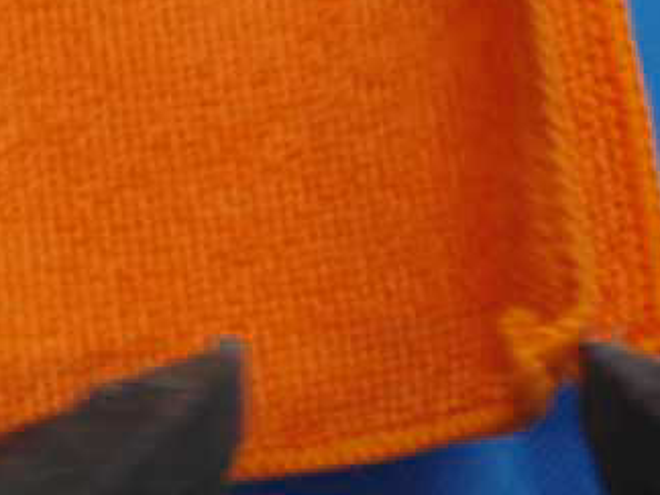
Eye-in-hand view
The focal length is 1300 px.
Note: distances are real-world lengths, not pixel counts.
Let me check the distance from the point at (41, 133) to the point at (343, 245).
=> 4.6 centimetres
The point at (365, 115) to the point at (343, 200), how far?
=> 1.4 centimetres
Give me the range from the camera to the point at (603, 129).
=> 18.1 centimetres
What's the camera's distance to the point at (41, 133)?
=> 18.6 centimetres
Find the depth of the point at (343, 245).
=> 18.6 centimetres
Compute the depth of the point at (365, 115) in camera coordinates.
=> 19.2 centimetres
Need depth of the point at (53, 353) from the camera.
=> 18.4 centimetres
